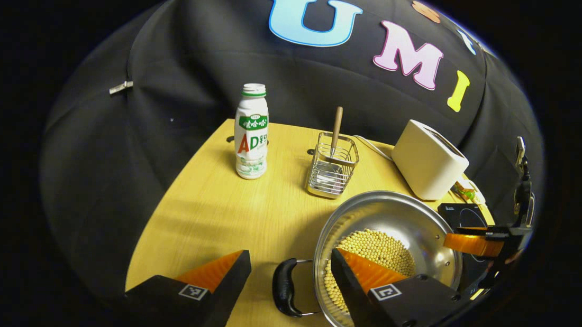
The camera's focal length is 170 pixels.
Input: I want to know how far the spot at pixel x=347, y=236 is from the camera.
A. 13.0 centimeters B. 42.8 centimeters C. 7.2 centimeters D. 23.6 centimeters
Output: D. 23.6 centimeters
Input: Q: distance between the spot at pixel x=330, y=224 and the spot at pixel x=347, y=236?
A. 0.7 centimeters B. 7.0 centimeters C. 1.6 centimeters D. 3.3 centimeters
Output: B. 7.0 centimeters
Input: I'm trying to tell which is farther from the camera, the spot at pixel x=330, y=224 or the spot at pixel x=273, y=57.
A. the spot at pixel x=330, y=224 B. the spot at pixel x=273, y=57
Output: B. the spot at pixel x=273, y=57
Input: If I'm looking through this camera, how far away is the spot at pixel x=372, y=192?
A. 24.2 centimeters B. 11.2 centimeters C. 5.2 centimeters D. 52.6 centimeters
Output: A. 24.2 centimeters
Input: Does the camera see the spot at pixel x=255, y=259 at a greater distance than the spot at pixel x=344, y=251?
A. No B. Yes
Output: B. Yes
